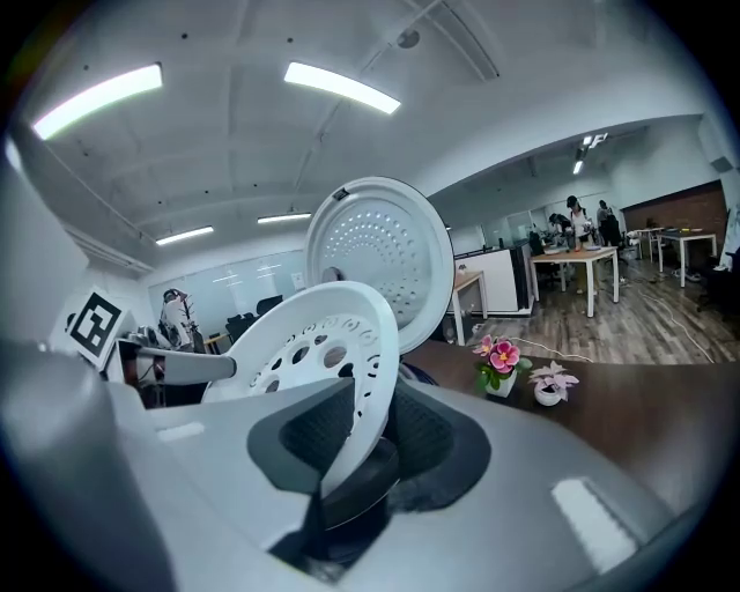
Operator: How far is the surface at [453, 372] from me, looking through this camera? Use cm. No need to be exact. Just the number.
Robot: 47
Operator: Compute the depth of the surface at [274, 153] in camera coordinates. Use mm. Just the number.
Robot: 2443
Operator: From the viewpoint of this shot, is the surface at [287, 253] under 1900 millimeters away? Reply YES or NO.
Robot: NO
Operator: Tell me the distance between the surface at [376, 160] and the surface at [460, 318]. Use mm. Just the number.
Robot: 3454
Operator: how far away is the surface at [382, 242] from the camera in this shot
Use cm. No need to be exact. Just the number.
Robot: 24
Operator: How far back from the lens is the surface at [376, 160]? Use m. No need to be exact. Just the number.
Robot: 3.12
